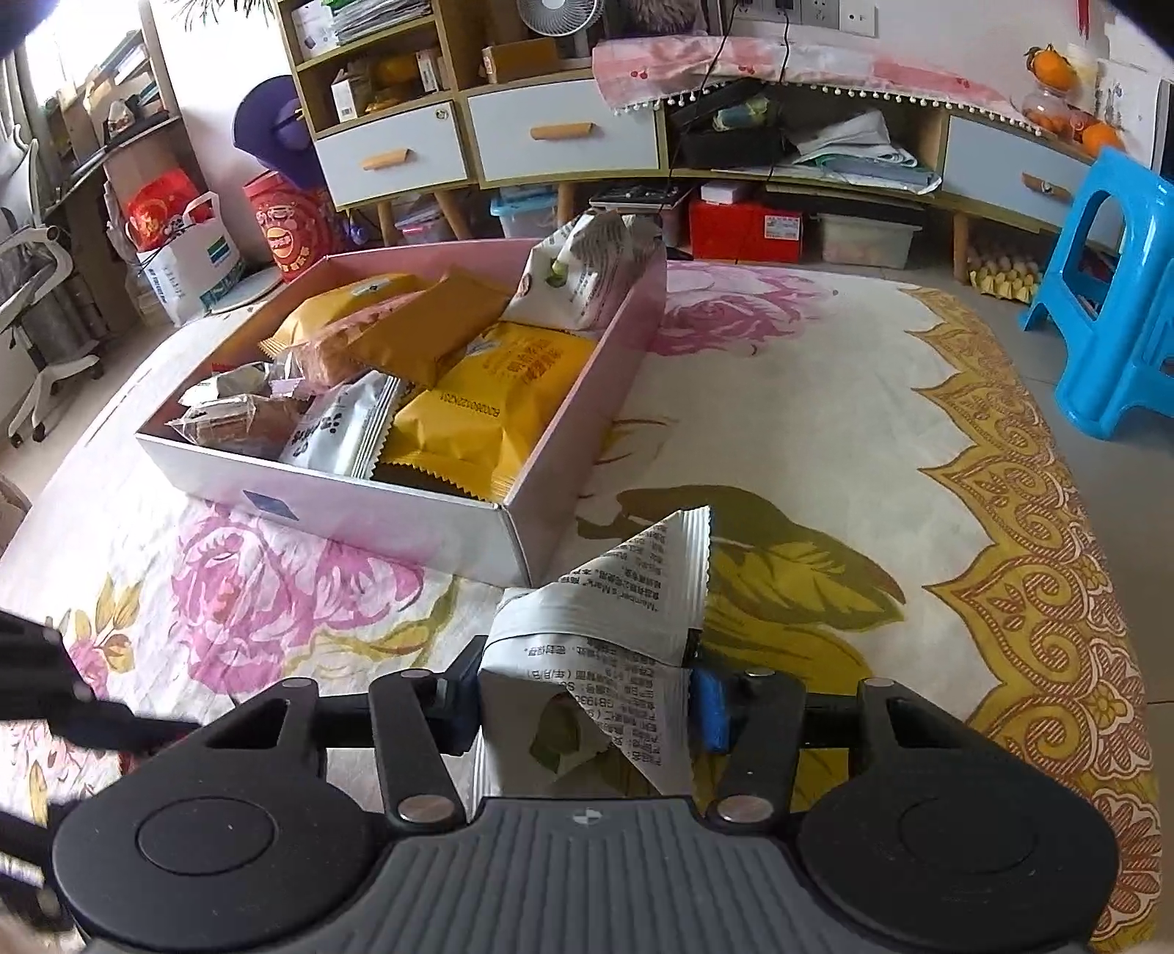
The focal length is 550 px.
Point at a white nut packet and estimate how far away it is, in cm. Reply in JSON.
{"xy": [585, 657], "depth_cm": 10.5}
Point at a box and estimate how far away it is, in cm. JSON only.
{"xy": [743, 230], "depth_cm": 92.8}
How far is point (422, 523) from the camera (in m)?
0.172
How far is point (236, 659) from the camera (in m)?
0.180
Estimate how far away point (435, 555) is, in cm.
18.6
